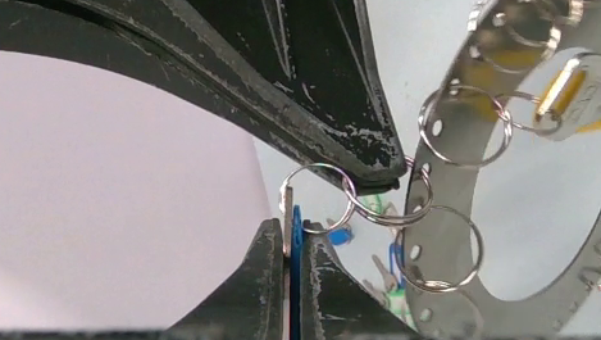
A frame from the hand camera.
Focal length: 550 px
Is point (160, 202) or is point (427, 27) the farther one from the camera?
point (160, 202)
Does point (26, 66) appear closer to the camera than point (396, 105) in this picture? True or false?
false
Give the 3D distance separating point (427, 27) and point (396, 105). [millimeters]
86 millimeters
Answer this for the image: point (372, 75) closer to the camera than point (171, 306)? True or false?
true
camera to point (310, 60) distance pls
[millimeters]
142 millimeters
